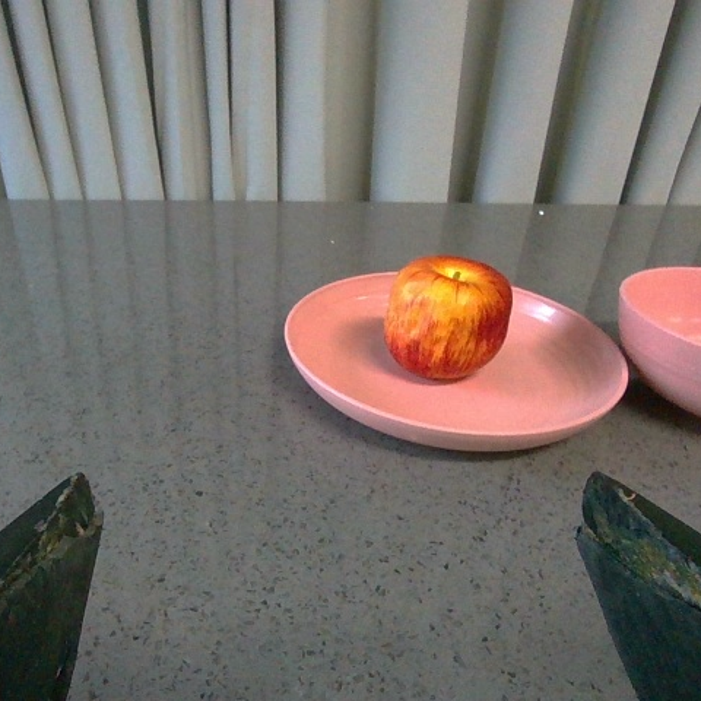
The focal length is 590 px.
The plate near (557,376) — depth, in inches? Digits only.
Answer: 13.6
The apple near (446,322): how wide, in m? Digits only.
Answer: 0.067
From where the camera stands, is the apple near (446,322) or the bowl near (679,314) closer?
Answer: apple
